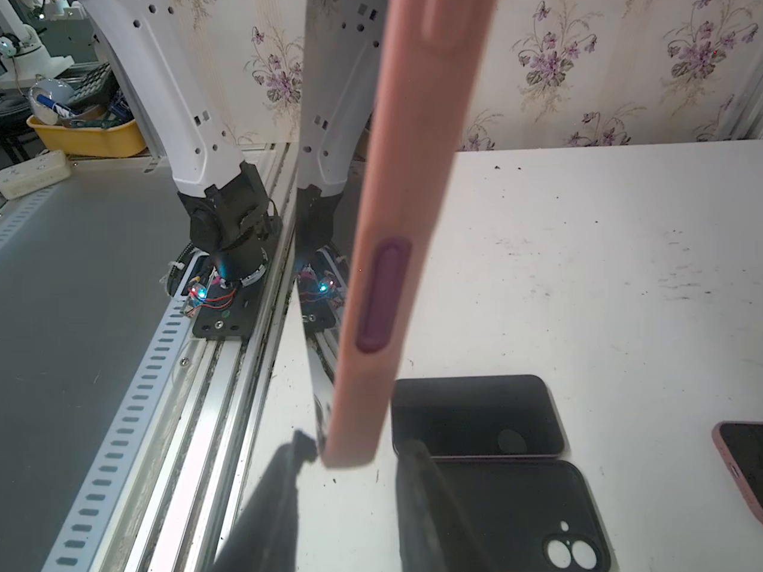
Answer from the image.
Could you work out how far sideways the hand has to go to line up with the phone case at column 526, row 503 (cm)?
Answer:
Right 15cm
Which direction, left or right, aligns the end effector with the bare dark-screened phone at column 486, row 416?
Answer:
Right
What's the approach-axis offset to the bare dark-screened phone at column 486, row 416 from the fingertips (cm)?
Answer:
20cm
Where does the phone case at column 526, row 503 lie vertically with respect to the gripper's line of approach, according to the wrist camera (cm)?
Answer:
Down 24cm
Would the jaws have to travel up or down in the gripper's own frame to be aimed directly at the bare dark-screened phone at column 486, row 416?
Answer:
Down
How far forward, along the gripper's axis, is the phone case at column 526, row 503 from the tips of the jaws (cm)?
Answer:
13cm
